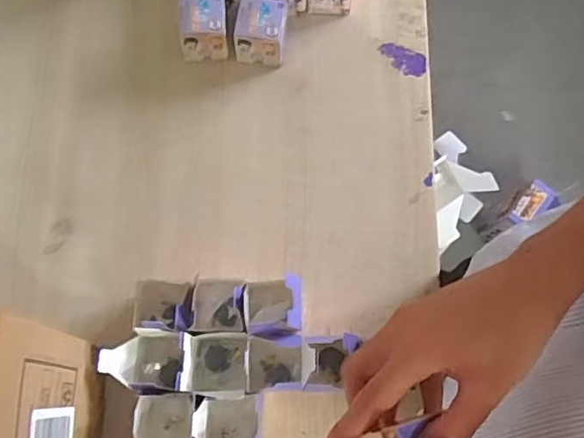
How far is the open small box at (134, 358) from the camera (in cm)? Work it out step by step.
Opposite edges: (96, 361), (182, 361)
Actual size ≈ 9.4 cm
Size in the image = 182 - 96 = 86 px
Focal length ≈ 580 px
Depth = focal length * actual size / size in the image = 580 * 9.4 / 86 = 63.4 cm
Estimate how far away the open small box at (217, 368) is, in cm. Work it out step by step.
Opposite edges: (182, 364), (247, 364)
Actual size ≈ 7.1 cm
Size in the image = 247 - 182 = 65 px
Depth = focal length * actual size / size in the image = 580 * 7.1 / 65 = 63.4 cm
